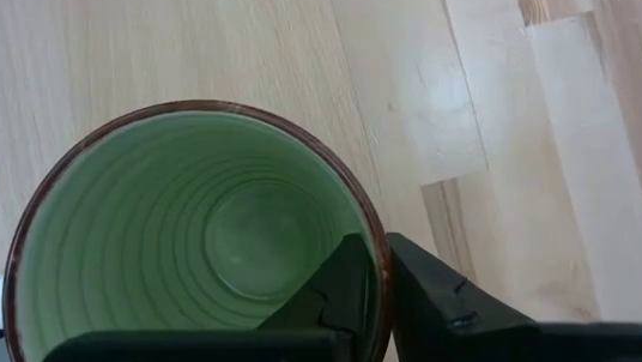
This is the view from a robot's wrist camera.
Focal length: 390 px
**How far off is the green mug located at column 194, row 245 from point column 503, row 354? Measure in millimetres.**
131

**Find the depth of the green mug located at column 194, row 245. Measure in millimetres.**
155

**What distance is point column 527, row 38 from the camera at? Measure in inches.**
9.2

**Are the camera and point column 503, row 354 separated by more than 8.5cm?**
Nope

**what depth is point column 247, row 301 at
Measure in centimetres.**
16.4

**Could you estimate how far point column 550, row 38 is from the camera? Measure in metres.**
0.233

